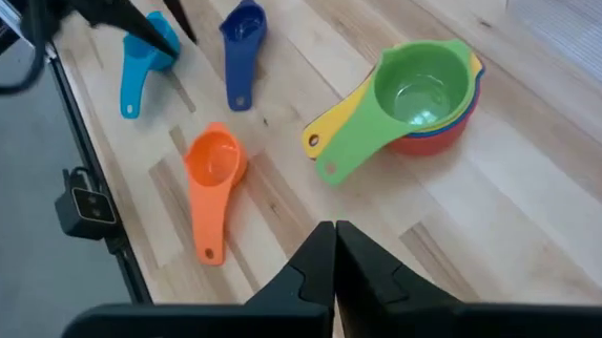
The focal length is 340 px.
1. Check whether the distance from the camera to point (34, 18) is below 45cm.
yes
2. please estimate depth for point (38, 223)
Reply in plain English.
Seen from the camera, point (38, 223) lies at a depth of 174.8cm.
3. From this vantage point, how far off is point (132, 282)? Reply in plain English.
From the lens, point (132, 282) is about 35.4cm away.
